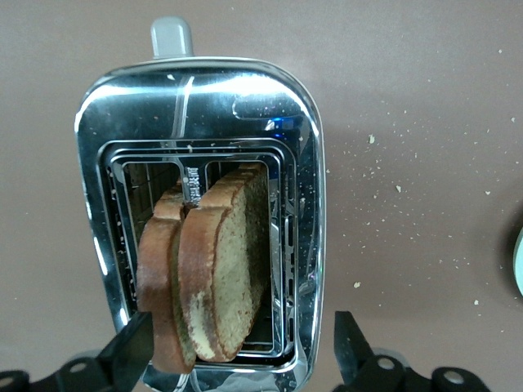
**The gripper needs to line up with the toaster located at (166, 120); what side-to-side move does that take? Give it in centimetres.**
Estimate: 4.4 centimetres to the left.

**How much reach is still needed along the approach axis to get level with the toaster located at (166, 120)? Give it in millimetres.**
Roughly 20 millimetres ahead of the tips.

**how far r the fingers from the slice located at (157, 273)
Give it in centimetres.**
About 5.1 centimetres straight-line.

